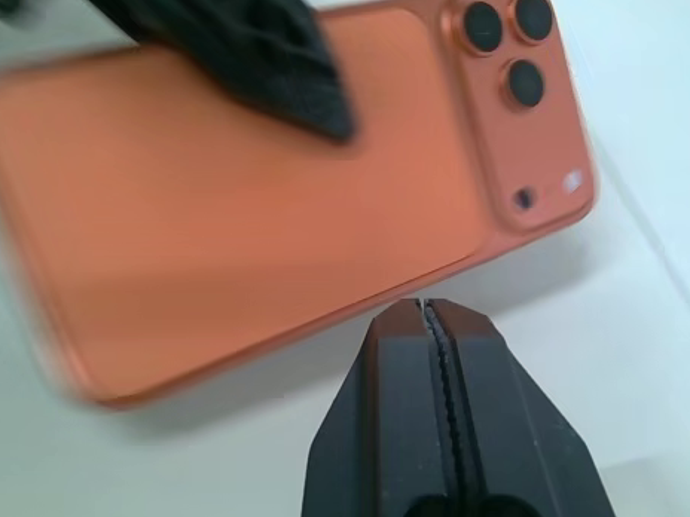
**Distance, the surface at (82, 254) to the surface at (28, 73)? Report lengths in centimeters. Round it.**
Estimated: 4 centimeters.

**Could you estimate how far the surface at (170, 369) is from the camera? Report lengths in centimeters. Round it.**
13 centimeters.

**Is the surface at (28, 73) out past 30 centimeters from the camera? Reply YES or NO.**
NO

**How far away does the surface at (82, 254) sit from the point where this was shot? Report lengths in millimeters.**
128 millimeters.

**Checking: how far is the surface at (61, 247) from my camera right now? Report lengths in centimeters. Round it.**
Maybe 13 centimeters.

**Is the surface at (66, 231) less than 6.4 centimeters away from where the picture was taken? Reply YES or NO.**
NO

